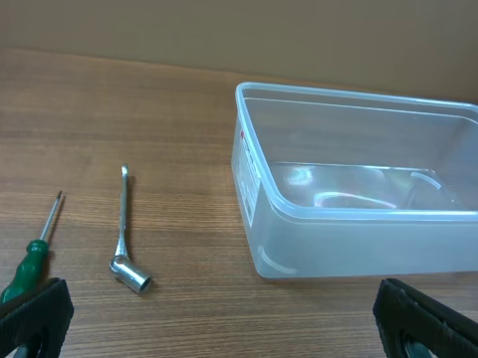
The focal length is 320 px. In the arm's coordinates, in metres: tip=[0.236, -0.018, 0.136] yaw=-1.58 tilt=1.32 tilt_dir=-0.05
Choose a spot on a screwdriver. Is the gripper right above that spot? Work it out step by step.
Screwdriver: at (29, 268)
Going straight down, the gripper lands: below the picture
Offset right in the picture ≈ -0.126 m
Offset up in the picture ≈ 0.087 m
Picture right, in the arm's axes = (cos(yaw), sin(yaw)) = (cos(-1.58), sin(-1.58)) = (-0.009, -1.000)
Picture up, in the arm's axes = (-sin(yaw), cos(yaw)) = (1.000, -0.009)
Move = offset right × picture right + offset up × picture up = -0.126 × (-0.009, -1.000) + 0.087 × (1.000, -0.009) = (0.088, 0.125) m
New position = tip + move = (0.236, -0.018) + (0.088, 0.125) = (0.324, 0.107) m
Length of the move = √(0.088² + 0.125²) = 0.153 m
Lined up (within 0.02 m)? 0.153 ≥ 0.02, so no
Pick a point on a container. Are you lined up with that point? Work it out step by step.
Container: at (389, 183)
Going straight down, the gripper lands: below the picture
Offset right in the picture ≈ 0.237 m
Offset up in the picture ≈ 0.261 m
Picture right, in the arm's axes = (cos(yaw), sin(yaw)) = (cos(-1.58), sin(-1.58)) = (-0.009, -1.000)
Picture up, in the arm's axes = (-sin(yaw), cos(yaw)) = (1.000, -0.009)
Move = offset right × picture right + offset up × picture up = 0.237 × (-0.009, -1.000) + 0.261 × (1.000, -0.009) = (0.259, -0.239) m
New position = tip + move = (0.236, -0.018) + (0.259, -0.239) = (0.495, -0.257) m
Length of the move = √(0.259² + (-0.239)²) = 0.352 m
Lined up (within 0.02 m)? 0.352 ≥ 0.02, so no
